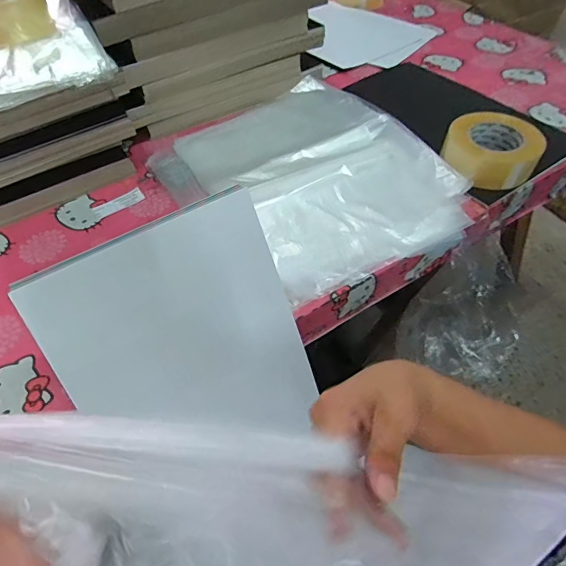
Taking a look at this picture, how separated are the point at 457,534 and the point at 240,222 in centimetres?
32.0

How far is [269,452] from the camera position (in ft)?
1.436

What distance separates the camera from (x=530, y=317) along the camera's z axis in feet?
4.667

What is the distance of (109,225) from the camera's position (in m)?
0.598

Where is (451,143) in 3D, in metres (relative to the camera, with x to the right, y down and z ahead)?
(0.255, -0.217, 0.652)

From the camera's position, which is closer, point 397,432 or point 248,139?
point 397,432

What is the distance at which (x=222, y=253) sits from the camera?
441mm

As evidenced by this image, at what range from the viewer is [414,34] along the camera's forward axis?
969 millimetres

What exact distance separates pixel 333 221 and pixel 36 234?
17.54 inches

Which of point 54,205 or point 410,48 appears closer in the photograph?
point 54,205

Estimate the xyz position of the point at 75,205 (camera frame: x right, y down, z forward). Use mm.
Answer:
(-333, -124, 618)

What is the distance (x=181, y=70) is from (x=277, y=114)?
189mm

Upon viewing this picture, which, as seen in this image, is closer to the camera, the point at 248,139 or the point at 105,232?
the point at 105,232

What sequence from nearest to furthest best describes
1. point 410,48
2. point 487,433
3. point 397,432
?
point 397,432
point 487,433
point 410,48

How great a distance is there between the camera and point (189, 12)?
641mm

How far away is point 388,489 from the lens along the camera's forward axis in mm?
244

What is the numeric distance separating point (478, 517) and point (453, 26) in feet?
3.610

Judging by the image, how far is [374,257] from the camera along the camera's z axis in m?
0.565

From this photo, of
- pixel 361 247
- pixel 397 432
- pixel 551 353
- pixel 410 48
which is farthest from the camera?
pixel 551 353

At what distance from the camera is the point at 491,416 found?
343mm

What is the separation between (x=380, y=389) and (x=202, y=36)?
2.195ft

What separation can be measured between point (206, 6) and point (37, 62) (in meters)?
0.309

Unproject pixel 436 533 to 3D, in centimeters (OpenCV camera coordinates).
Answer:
(9.9, 16.4, 28.7)
